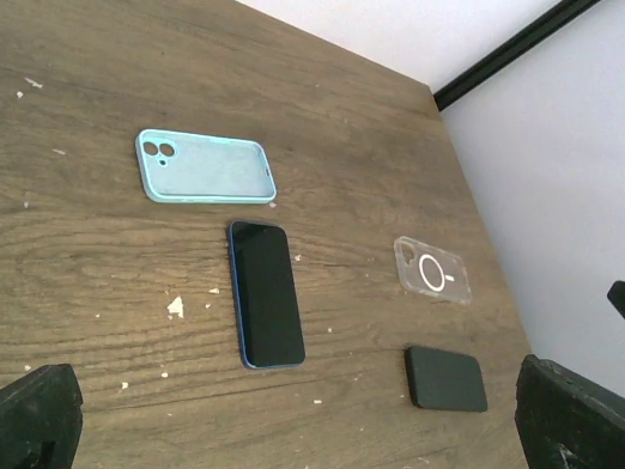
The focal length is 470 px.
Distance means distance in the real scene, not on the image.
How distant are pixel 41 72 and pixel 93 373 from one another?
274 millimetres

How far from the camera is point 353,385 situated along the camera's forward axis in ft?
1.643

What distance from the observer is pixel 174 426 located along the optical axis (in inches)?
14.32

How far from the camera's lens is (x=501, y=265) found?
88.1 cm

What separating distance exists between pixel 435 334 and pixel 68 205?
0.468 metres

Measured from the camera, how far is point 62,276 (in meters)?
0.353

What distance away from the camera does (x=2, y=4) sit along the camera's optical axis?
0.412 metres

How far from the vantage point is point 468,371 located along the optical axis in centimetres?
62.6

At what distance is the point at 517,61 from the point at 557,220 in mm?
313

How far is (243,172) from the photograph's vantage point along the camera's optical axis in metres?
0.516

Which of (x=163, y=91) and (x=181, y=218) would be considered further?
(x=163, y=91)

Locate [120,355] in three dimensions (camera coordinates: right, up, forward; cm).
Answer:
(-14.8, -9.4, 35.8)

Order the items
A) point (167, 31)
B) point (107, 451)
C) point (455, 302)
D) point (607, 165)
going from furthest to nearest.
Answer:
point (607, 165) → point (455, 302) → point (167, 31) → point (107, 451)

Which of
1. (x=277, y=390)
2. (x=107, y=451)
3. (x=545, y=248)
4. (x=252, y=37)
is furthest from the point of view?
(x=545, y=248)

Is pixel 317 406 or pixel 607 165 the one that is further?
pixel 607 165

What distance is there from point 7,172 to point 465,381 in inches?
21.99

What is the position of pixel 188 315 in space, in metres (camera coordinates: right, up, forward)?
(-0.109, -0.071, 0.410)

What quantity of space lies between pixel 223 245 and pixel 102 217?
119 mm

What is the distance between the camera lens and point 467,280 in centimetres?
73.7

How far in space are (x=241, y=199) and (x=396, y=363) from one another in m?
0.265

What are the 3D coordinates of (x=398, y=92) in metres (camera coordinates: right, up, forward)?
(0.156, 0.260, 0.858)

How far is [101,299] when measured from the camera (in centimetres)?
36.5

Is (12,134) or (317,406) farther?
(317,406)
